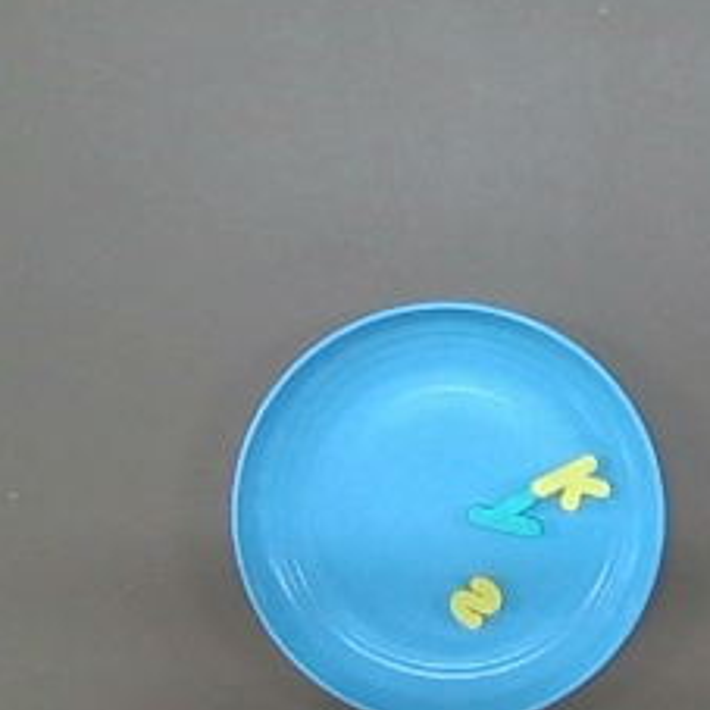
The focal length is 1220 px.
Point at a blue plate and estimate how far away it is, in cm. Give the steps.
Pixel: (420, 417)
Endpoints: (233, 516), (664, 516)
Span in the image = 664 - 233 = 431 px
Physical span ≈ 19.7 cm
Distance from the camera = focal length * physical span / span in the image = 1220 * 19.7 / 431 = 55.8 cm
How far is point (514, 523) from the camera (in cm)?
56.8
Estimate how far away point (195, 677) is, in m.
0.59
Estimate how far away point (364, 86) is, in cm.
55.6
